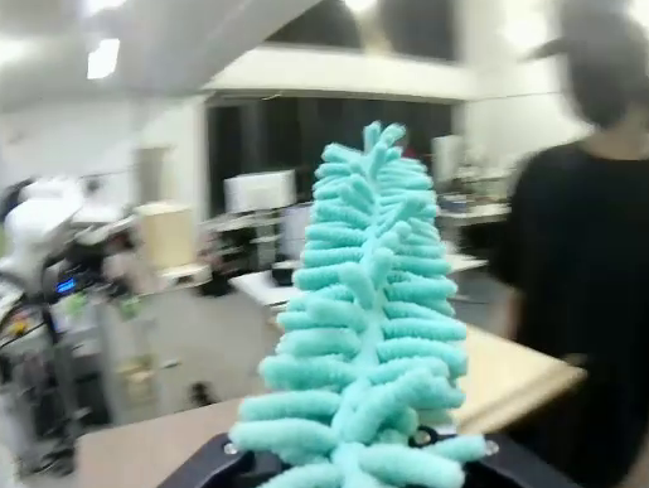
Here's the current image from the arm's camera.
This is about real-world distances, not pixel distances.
Input: how far pixel (292,119) from pixel (475,158)
Output: It's about 2.96m.
Input: how much behind pixel (119,20) is pixel (475,158)
Output: My estimate is 4.41m.
Input: Judge whether pixel (242,167) lies more than 10m away from the camera.
Output: No.
